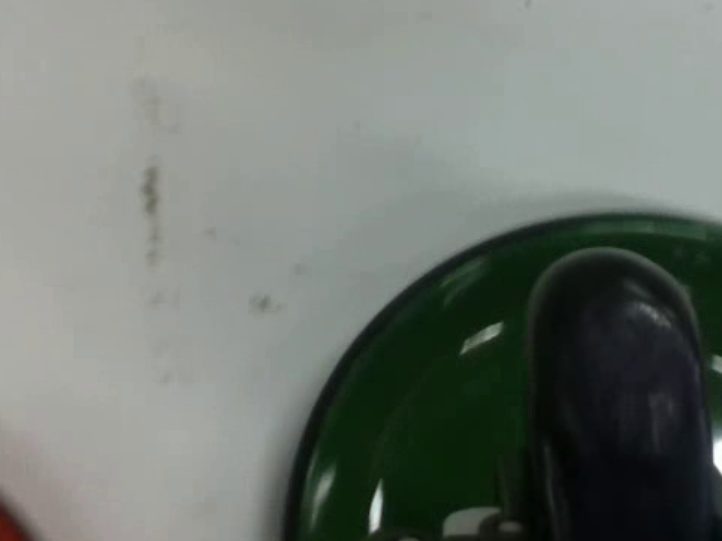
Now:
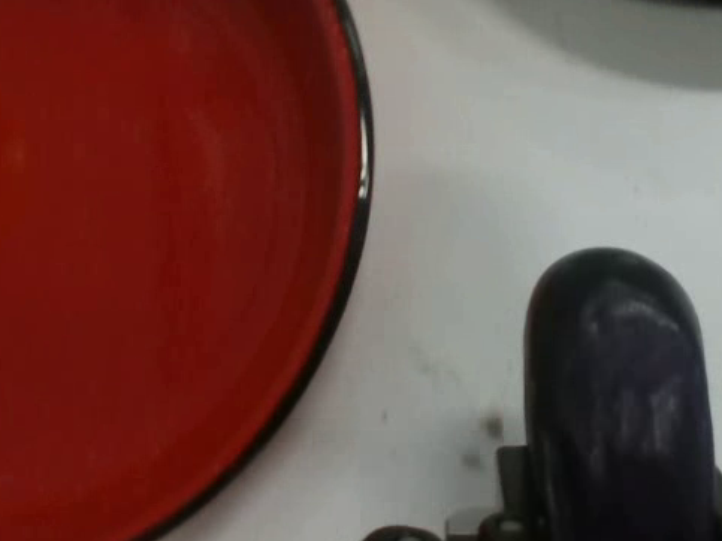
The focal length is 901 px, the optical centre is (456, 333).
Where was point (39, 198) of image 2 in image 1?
out of view
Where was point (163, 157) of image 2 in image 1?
out of view
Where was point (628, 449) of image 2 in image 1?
moved
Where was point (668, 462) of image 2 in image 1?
moved
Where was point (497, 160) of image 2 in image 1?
out of view
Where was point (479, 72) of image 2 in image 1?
out of view
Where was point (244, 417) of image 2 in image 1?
out of view
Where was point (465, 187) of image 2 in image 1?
out of view
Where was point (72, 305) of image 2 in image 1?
out of view
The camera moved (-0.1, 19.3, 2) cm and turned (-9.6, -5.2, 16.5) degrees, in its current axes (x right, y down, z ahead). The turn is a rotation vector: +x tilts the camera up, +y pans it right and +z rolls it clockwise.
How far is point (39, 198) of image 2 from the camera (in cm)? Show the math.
In image 1: out of view, so can't triangulate
Estimated depth ≈ 28.1 cm
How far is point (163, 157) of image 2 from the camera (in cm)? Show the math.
In image 1: out of view, so can't triangulate
Estimated depth ≈ 27.8 cm
